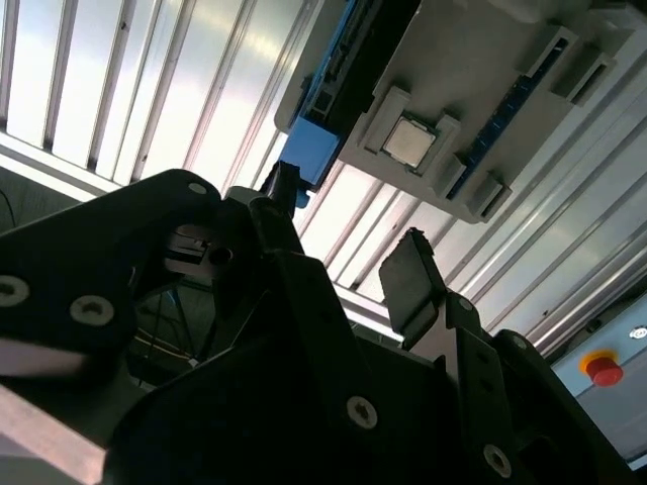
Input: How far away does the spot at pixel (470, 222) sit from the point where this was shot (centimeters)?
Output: 37.2 centimeters
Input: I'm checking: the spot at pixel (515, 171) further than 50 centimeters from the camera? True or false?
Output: false
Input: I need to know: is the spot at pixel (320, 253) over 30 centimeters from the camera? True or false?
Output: true
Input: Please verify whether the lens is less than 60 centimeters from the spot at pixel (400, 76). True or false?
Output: true
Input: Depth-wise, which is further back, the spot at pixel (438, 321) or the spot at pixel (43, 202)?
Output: the spot at pixel (43, 202)
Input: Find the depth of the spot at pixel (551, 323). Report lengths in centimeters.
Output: 43.8 centimeters
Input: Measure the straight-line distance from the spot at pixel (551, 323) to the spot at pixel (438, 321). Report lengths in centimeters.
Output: 39.8 centimeters
